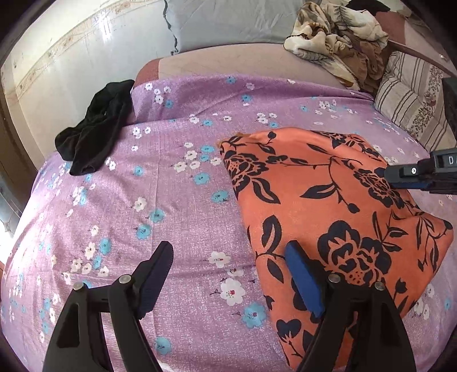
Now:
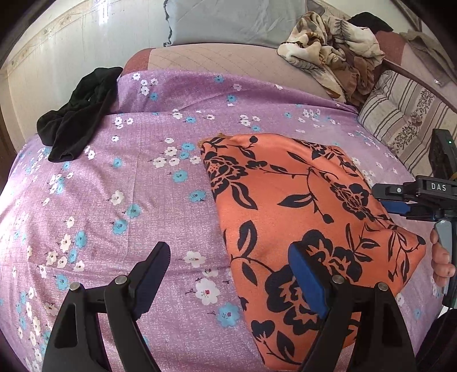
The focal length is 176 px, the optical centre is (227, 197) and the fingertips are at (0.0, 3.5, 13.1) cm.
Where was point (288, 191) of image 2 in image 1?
[310, 183]
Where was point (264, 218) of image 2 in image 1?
[288, 212]
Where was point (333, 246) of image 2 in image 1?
[360, 236]
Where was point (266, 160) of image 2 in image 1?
[286, 153]
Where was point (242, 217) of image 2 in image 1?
[265, 212]
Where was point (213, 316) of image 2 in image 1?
[238, 316]
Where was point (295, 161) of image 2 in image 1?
[315, 152]
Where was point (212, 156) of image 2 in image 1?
[231, 155]
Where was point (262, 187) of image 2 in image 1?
[283, 181]
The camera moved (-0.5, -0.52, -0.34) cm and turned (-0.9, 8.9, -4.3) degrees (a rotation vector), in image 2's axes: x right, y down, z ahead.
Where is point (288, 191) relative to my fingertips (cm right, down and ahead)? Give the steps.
In image 1: (310, 183)
Lens distortion: small
Without the rotation = (310, 183) rotated by (0.9, -8.9, 4.3) degrees = (280, 186)
Parallax in x = 280 - 288 = -8 px, too small to triangulate
Estimated depth ≈ 15.0 cm
Right of the camera ≈ 5.4 cm
Down from the camera ≈ -0.5 cm
Offset = (right, down, depth) - fingertips = (5.4, -0.5, 15.0) - (0.0, 3.5, 13.1) = (5.4, -4.0, 1.9) cm
Between the fingers? no
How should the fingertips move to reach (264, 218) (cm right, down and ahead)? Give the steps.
In image 1: (288, 212)
Lens distortion: small
Without the rotation = (288, 212) rotated by (0.9, -8.9, 4.3) degrees = (258, 212)
Parallax in x = 258 - 264 = -6 px, too small to triangulate
Estimated depth ≈ 13.5 cm
Right of the camera = (x - centre x) * depth / focal length = (264 - 227) * 13.5 / 176 = 2.8 cm
Down from the camera = (y - centre y) * depth / focal length = (218 - 197) * 13.5 / 176 = 1.6 cm
Offset = (right, down, depth) - fingertips = (2.8, 1.6, 13.5) - (0.0, 3.5, 13.1) = (2.8, -1.9, 0.4) cm
Between the fingers? maybe
